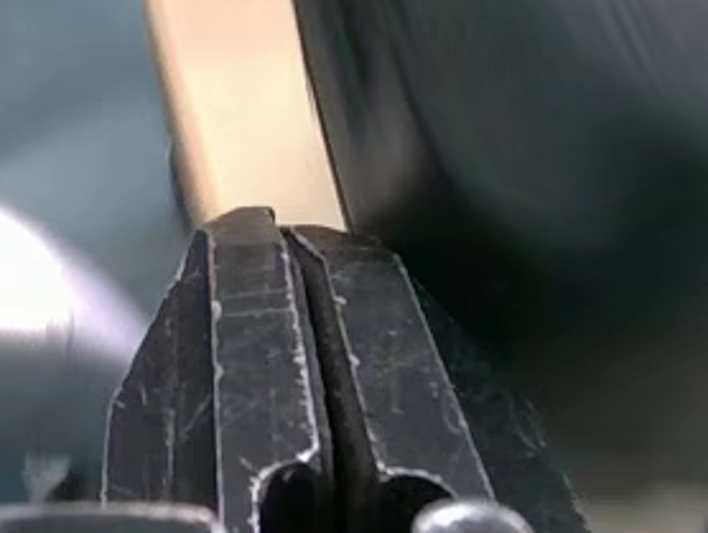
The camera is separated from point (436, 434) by 6 cm.
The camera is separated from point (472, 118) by 8 cm.
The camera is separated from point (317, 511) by 6 cm.
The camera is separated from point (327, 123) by 11 cm.
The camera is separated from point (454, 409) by 7 cm.
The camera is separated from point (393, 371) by 7 cm.
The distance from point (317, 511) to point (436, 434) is 1 cm.
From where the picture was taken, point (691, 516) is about 10 cm away.
